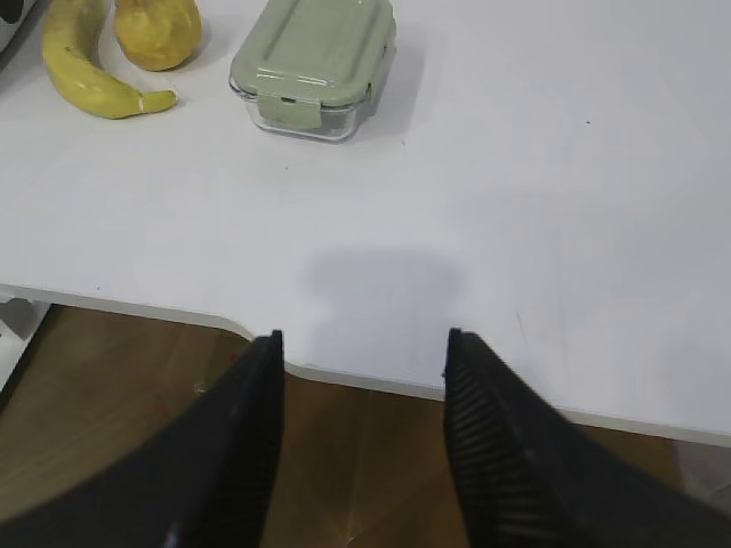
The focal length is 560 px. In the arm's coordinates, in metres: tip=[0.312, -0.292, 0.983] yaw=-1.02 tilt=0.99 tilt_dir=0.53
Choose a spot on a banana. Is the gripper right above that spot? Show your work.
Banana: pixel (86, 69)
Spot straight below the gripper: (347, 509)
Error right in the image: about -0.194 m
Error up in the image: about 0.303 m
Image right, in the arm's axes = (cos(yaw), sin(yaw)) = (cos(-1.02), sin(-1.02)) = (0.523, -0.852)
Image up, in the arm's axes = (-sin(yaw), cos(yaw)) = (0.852, 0.523)
Move = error right * image right + error up * image up = -0.194 * (0.523, -0.852) + 0.303 * (0.852, 0.523) = (0.157, 0.324) m
Goal = tip + move = (0.312, -0.292) + (0.157, 0.324) = (0.469, 0.032) m
Length of the move = sqrt(0.157^2 + 0.324^2) = 0.360 m
Lined up (within 0.02 m)? 0.360 >= 0.02, so no
